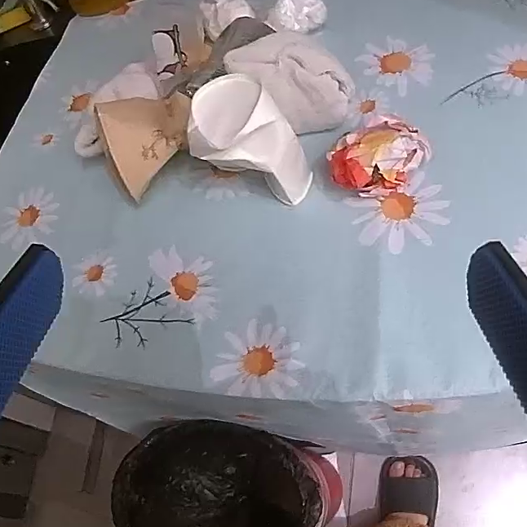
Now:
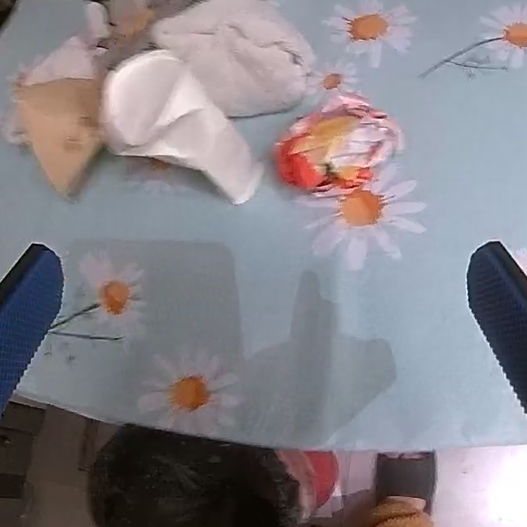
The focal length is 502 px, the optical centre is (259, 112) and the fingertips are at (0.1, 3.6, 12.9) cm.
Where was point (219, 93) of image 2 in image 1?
[284, 111]
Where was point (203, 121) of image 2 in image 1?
[276, 131]
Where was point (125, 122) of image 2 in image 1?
[208, 132]
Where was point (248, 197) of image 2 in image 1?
[301, 199]
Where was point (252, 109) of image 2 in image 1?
[303, 128]
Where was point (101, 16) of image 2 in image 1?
[170, 45]
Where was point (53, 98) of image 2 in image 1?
[136, 112]
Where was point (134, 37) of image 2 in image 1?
[199, 65]
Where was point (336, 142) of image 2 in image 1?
[382, 149]
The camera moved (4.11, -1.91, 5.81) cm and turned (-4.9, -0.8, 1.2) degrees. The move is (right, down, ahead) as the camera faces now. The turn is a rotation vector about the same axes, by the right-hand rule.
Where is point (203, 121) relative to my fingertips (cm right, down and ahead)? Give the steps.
Same point in image 1: (276, 131)
Lens distortion: small
Without the rotation = (276, 131) rotated by (4.9, 0.8, -1.2) degrees = (283, 88)
Disparity in x = 283 − 203 = 80 px
Pixels from centre = 283 − 259 = 24 px
Depth = (focal length × move right − pixels from centre × move ahead) ÷ disparity = (502 × 4.11 − 24 × 5.81) ÷ 80 = (2063.22 − 139.44) ÷ 80 = 1923.78 ÷ 80 = 24.0 cm
Right of the camera = (x − centre x) × depth ÷ focal length = (203 − 259) × 24.0 ÷ 502 = -2.7 cm
Down from the camera = (y − centre y) × depth ÷ focal length = (121 − 112) × 24.0 ÷ 502 = 0.4 cm
Offset = (right, down, depth) − fingertips = (-2.7, 0.4, 24.0) − (0.1, 3.6, 12.9) = (-2.8, -3.2, 11.1) cm
Between the fingers? no
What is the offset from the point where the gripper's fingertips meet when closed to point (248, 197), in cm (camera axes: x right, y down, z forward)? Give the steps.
Same point in image 1: (301, 199)
Lens distortion: small
Without the rotation = (301, 199) rotated by (4.9, 0.8, -1.2) degrees = (309, 154)
Disparity in x = 309 − 248 = 61 px
Pixels from centre = 309 − 259 = 50 px
Depth = (focal length × move right − pixels from centre × move ahead) ÷ disparity = (502 × 4.11 − 50 × 5.81) ÷ 61 = (2063.22 − 290.5) ÷ 61 = 1772.72 ÷ 61 = 29.1 cm
Right of the camera = (x − centre x) × depth ÷ focal length = (248 − 259) × 29.1 ÷ 502 = -0.6 cm
Down from the camera = (y − centre y) × depth ÷ focal length = (197 − 112) × 29.1 ÷ 502 = 4.9 cm
Offset = (right, down, depth) − fingertips = (-0.6, 4.9, 29.1) − (0.1, 3.6, 12.9) = (-0.7, 1.3, 16.2) cm
Between the fingers? no
